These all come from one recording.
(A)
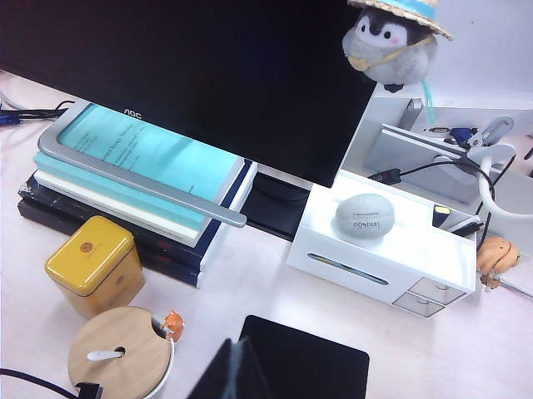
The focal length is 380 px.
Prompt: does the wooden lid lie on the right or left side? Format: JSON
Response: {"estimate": "left"}

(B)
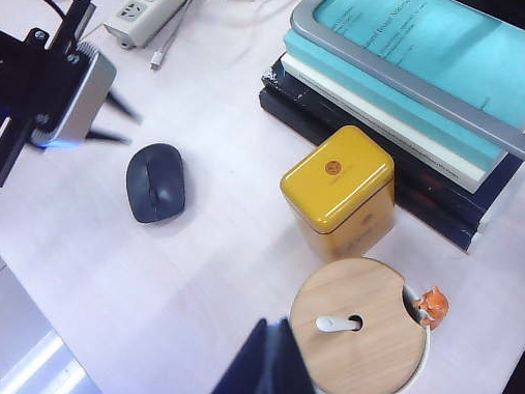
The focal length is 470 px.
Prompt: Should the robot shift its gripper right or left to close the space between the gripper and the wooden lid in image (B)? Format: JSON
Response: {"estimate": "right"}

